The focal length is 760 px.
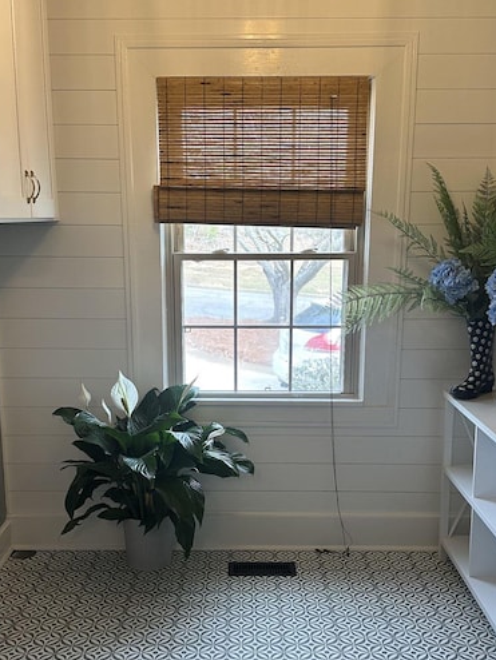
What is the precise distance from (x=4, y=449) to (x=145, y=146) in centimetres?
153

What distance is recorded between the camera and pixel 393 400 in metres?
3.47

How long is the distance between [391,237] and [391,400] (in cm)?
73

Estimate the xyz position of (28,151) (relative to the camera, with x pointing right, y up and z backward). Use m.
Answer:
(-0.84, 0.68, -2.96)

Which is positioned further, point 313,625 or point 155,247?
point 155,247

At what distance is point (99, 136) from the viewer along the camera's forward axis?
3.32m

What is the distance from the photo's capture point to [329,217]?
132 inches

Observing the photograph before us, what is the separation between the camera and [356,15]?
3258 mm

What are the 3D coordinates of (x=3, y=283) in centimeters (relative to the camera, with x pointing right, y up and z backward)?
(-109, 20, -341)

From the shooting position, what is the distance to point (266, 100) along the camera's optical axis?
330cm

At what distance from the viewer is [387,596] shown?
10.2 feet

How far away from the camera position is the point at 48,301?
343cm

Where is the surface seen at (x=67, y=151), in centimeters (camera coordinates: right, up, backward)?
(-78, 76, -333)

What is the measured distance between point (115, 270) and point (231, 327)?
0.59 metres

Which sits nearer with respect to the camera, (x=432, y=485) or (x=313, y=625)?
(x=313, y=625)

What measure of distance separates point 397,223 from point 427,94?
1.81 ft

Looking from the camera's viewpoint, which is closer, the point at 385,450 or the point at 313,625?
the point at 313,625

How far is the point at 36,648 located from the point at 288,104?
240cm

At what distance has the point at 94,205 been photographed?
3362 millimetres

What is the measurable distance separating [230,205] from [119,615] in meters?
1.78

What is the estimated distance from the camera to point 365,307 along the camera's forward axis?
3.28m
